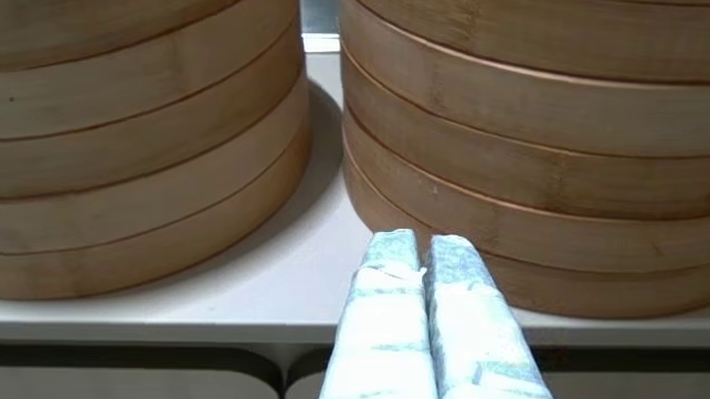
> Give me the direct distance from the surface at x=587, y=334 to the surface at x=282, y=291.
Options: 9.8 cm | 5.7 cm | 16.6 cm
16.6 cm
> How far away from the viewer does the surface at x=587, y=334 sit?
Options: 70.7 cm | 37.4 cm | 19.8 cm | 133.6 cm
37.4 cm
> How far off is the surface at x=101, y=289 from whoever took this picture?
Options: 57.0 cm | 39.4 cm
39.4 cm
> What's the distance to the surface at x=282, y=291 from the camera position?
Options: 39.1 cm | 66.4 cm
39.1 cm
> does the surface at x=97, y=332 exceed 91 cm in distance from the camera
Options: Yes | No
No
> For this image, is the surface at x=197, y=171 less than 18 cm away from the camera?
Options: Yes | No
No
